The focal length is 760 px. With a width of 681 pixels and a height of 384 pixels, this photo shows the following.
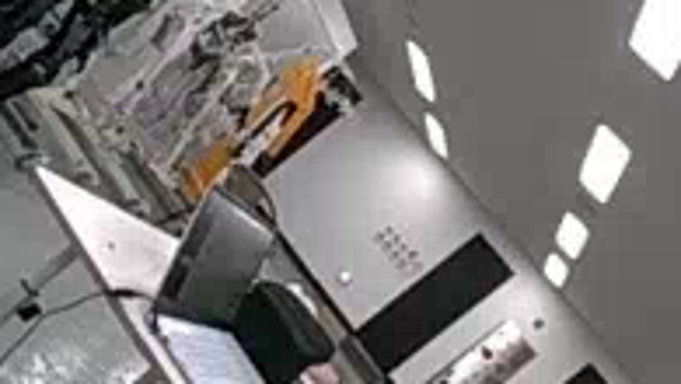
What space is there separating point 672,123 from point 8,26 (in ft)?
10.919

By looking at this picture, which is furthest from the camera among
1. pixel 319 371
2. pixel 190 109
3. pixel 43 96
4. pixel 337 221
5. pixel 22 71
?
pixel 337 221

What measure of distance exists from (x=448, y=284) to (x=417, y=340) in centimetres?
72.1

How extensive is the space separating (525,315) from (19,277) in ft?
22.434

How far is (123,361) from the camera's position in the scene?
10.039ft

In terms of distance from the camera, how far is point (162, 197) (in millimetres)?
5598

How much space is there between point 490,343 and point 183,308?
7689 millimetres

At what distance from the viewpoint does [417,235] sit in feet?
27.791

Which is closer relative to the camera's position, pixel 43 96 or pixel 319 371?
pixel 319 371

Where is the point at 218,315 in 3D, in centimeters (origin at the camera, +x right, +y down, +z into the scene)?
(-23.0, 23.4, 142.8)

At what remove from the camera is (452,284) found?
8.595 m

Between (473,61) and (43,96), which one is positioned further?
(473,61)

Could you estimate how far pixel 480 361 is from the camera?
28.000 feet

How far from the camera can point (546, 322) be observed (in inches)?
340.27

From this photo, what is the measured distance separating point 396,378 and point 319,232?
185.1 centimetres

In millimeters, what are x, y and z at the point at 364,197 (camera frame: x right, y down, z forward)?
(270, 59, 8459)

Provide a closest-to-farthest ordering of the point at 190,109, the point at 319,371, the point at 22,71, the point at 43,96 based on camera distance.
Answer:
the point at 319,371 → the point at 22,71 → the point at 43,96 → the point at 190,109

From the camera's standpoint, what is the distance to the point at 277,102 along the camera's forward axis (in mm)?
6690

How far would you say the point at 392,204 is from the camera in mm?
8483

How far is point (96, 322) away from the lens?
10.140ft

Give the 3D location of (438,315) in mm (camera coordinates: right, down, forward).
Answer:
(1100, 1399, 8562)

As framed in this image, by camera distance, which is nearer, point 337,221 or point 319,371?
point 319,371

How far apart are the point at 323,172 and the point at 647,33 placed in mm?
5193
